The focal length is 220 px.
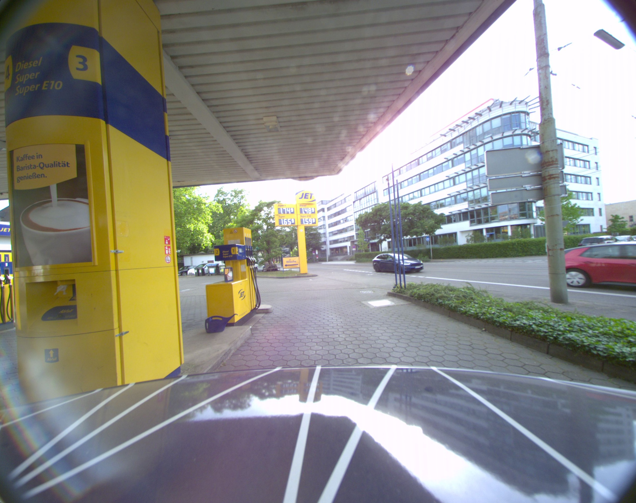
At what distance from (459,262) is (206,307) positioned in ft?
86.6

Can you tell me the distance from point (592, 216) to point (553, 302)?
60.9 meters

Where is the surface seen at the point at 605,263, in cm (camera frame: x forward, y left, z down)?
(750, -961, 30)

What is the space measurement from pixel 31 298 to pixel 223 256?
327 cm

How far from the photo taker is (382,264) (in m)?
19.4

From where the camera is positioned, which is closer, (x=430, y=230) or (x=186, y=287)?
(x=186, y=287)

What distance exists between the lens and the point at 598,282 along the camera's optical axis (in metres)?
7.51

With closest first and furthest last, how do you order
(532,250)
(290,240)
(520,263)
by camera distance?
(520,263)
(532,250)
(290,240)

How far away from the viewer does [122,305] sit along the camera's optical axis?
6.76 ft

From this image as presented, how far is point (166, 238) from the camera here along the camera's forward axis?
8.76 feet

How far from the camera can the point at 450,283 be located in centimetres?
1192

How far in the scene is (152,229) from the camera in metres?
2.48

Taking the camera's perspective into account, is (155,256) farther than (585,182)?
No

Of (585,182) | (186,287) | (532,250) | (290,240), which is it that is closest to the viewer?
(186,287)

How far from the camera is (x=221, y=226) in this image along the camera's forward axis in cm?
6014

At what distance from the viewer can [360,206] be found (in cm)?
6199

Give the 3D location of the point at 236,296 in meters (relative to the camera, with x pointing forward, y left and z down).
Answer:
(4.95, 1.82, 0.94)

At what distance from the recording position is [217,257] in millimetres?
5019

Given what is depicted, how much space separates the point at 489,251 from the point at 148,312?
1243 inches

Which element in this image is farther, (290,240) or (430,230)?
(290,240)

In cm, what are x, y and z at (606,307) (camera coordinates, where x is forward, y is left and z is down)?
(626, -806, 149)

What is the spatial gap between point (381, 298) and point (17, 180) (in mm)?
8662

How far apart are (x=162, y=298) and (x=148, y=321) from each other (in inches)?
11.6
